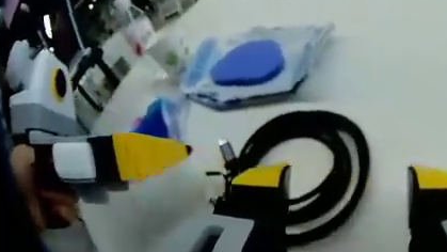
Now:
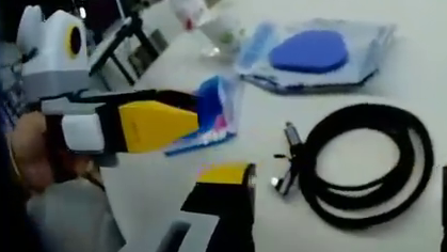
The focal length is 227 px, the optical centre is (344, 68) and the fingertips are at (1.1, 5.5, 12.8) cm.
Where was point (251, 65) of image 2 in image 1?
[195, 84]
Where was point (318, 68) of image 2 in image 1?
[255, 80]
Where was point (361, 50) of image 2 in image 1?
[295, 56]
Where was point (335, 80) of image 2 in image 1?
[269, 90]
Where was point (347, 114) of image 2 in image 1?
[279, 124]
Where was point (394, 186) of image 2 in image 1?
[332, 195]
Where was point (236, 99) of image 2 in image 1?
[182, 119]
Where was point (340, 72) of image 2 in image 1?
[276, 80]
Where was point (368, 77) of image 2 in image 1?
[299, 83]
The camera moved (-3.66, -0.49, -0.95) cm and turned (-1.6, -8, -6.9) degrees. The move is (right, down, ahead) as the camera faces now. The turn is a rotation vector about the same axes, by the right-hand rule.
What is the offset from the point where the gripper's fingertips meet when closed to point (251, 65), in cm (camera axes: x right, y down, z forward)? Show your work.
In image 1: (195, 84)
Lens distortion: too large to triangulate
Depth by eye ≈ 29.9 cm
Right of the camera ≈ -13.0 cm
Down from the camera ≈ -0.4 cm
Offset = (right, down, depth) − fingertips = (-13.0, -0.4, 29.9) − (1.1, 5.5, 12.8) = (-14.1, -5.9, 17.1) cm
If I closed now, would that point be between the fingertips? no
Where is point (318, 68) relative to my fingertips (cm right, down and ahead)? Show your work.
In image 1: (255, 80)
Lens distortion: too large to triangulate
Depth by eye ≈ 25.7 cm
Right of the camera = (x − centre x) × depth ÷ focal length = (318 − 344) × 25.7 ÷ 227 = -2.9 cm
Down from the camera = (y − centre y) × depth ÷ focal length = (68 − 68) × 25.7 ÷ 227 = 0.0 cm
Offset = (right, down, depth) − fingertips = (-2.9, 0.0, 25.7) − (1.1, 5.5, 12.8) = (-4.0, -5.5, 12.9) cm
If I closed now, would that point be between the fingertips? no
